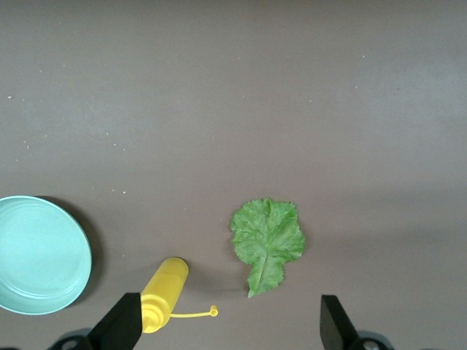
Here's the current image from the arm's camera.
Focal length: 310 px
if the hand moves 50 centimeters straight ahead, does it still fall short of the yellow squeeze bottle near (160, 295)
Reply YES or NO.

NO.

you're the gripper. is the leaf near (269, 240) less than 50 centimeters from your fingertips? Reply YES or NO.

YES.

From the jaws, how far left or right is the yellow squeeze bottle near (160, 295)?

Left: 10.7 centimeters.

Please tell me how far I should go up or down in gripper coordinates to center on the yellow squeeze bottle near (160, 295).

Down: 9.9 centimeters.

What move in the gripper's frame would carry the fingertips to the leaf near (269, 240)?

Right: 3.8 centimeters, down: 5.9 centimeters, forward: 32.8 centimeters.

